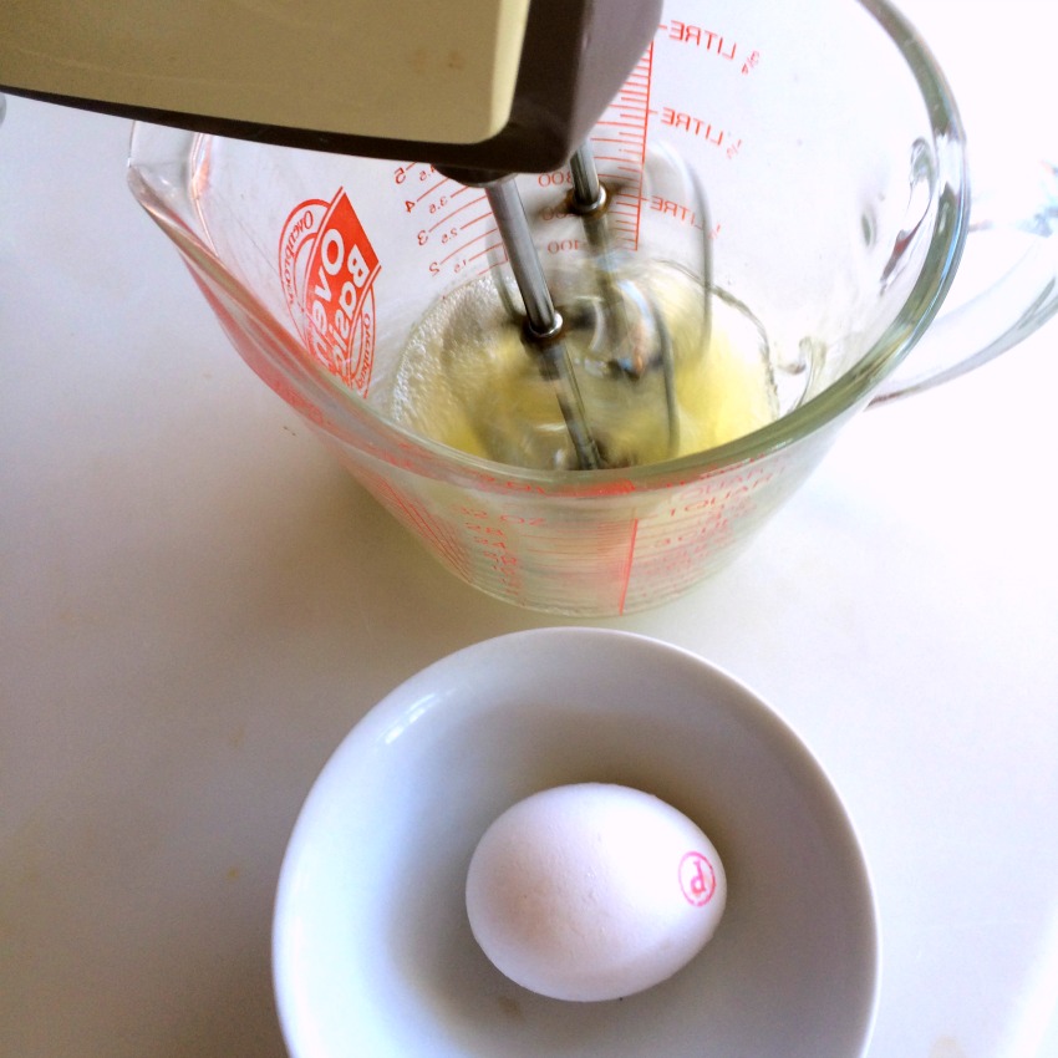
Prompt: Quick one: is the bowl rim near (540,641) under 1.9 inches wide?
(a) Yes
(b) No
Response: b

Prompt: what is distance of the bowl rim near (540,641) to the camera
(a) 25 inches
(b) 13 inches
Response: b

Prompt: Could a parallel gripper set to 4.6 inches close around the white egg?
(a) No
(b) Yes
Response: b

Prompt: Depth reading at the white egg?
(a) 4 inches
(b) 8 inches
(c) 6 inches
(d) 12 inches
Response: d

